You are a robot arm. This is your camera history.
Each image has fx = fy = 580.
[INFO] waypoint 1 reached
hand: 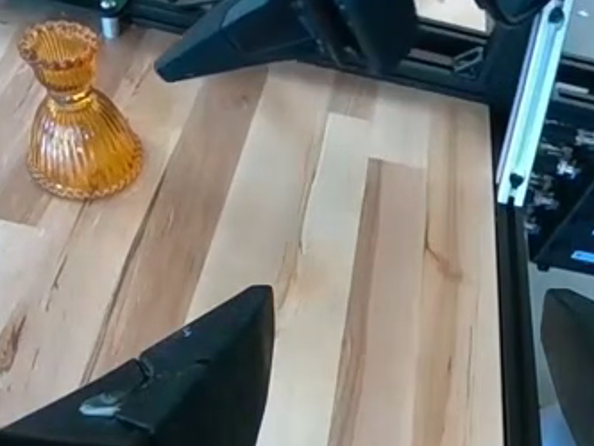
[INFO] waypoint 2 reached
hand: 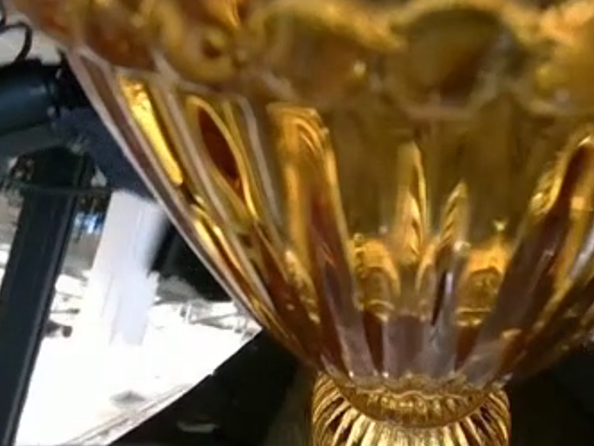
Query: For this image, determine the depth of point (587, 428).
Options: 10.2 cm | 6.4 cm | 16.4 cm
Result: 6.4 cm
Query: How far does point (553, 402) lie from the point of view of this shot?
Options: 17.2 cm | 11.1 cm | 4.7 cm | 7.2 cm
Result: 7.2 cm
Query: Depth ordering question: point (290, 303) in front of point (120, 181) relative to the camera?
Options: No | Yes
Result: Yes
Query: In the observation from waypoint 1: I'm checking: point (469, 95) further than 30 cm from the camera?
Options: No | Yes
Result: Yes
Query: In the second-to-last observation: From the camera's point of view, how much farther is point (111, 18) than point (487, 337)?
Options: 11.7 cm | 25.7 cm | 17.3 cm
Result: 11.7 cm
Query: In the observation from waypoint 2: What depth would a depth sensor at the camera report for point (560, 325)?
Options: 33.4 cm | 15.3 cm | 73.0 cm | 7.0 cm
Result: 7.0 cm
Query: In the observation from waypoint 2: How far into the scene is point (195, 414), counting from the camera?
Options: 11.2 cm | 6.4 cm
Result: 6.4 cm
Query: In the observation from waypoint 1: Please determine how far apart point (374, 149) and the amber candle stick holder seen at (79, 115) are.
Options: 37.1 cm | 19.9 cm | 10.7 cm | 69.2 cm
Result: 19.9 cm
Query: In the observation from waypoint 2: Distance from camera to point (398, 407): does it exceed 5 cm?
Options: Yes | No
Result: Yes
